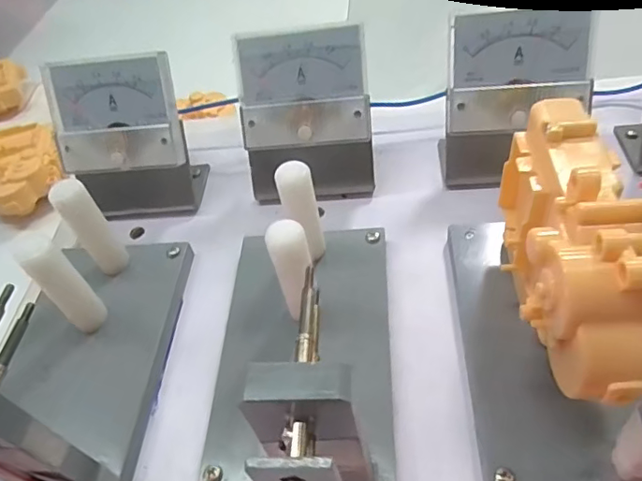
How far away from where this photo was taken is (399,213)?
0.267 meters

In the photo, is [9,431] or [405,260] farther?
[405,260]

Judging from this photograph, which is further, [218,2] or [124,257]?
[218,2]

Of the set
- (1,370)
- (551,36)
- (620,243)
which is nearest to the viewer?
(620,243)

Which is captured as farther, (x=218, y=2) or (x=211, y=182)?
(x=218, y=2)

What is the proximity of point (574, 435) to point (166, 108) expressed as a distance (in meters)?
0.225

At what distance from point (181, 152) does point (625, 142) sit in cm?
23.1

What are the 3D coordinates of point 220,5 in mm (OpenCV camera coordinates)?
(-121, -283, 631)

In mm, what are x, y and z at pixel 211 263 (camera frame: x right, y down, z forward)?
(-55, 12, 267)

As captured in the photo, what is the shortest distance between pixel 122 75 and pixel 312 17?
0.376 meters

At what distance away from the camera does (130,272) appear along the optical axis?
0.836 feet

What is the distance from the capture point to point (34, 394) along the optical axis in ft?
0.702

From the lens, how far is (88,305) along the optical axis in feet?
0.738

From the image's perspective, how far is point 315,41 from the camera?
25.1 centimetres

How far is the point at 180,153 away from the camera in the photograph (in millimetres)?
268

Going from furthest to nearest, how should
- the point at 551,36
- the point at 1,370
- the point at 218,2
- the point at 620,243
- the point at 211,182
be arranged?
1. the point at 218,2
2. the point at 211,182
3. the point at 551,36
4. the point at 1,370
5. the point at 620,243

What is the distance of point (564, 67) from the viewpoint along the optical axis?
0.243m

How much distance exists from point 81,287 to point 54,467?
78 mm

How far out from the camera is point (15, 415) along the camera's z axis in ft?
0.498

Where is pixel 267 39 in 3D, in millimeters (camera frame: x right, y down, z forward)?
(-26, -97, 253)

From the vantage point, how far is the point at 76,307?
22.0 centimetres

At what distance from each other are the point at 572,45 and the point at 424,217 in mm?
102

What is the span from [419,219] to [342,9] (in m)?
0.402
